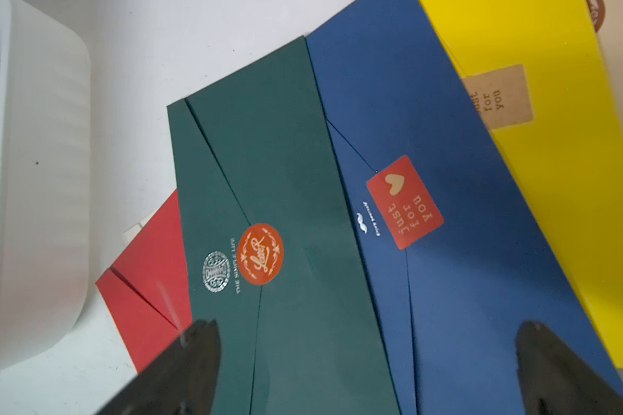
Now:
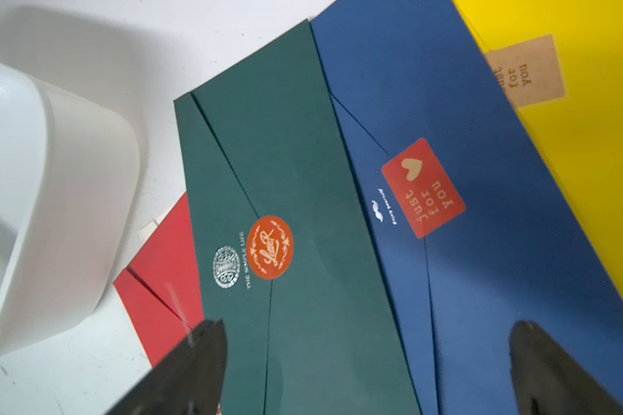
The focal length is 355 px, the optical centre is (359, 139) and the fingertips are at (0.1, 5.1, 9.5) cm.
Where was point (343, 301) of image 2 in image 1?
[330, 306]
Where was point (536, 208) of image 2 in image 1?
[507, 223]
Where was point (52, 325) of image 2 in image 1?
[33, 345]
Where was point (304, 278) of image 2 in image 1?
[293, 284]
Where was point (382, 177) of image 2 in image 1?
[367, 191]
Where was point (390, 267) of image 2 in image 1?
[375, 275]
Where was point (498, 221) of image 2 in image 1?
[473, 234]
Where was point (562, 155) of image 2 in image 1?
[530, 174]
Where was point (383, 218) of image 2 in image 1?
[367, 230]
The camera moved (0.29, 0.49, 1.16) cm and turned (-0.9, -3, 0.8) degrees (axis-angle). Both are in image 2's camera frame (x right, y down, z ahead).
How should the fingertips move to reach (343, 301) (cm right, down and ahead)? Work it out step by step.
Same point in image 1: (330, 306)
Lens distortion: small
Corrected for the turn = (330, 306) rotated by (0.9, 3, -0.8) degrees = (351, 299)
Parallax in x = 351 - 343 = 8 px, too small to triangulate
Estimated depth ~ 17.5 cm
Right of the camera ~ -0.8 cm
Down from the camera ~ 7.4 cm
From the fingertips = (right, down, depth) - fingertips = (-0.8, 7.4, 17.5) - (0.1, 5.1, 9.5) = (-0.9, 2.3, 8.0) cm
Between the fingers? no
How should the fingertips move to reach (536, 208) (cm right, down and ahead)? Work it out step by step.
Same point in image 1: (507, 223)
Lens distortion: small
Corrected for the turn = (507, 223) rotated by (0.9, 3, -0.8) degrees = (530, 217)
Parallax in y = 217 - 208 = 9 px, too small to triangulate
Estimated depth ~ 15.1 cm
Right of the camera ~ 7.5 cm
Down from the camera ~ 2.7 cm
From the fingertips = (right, down, depth) - fingertips = (7.5, 2.7, 15.1) - (0.1, 5.1, 9.5) = (7.4, -2.4, 5.6) cm
Between the fingers? no
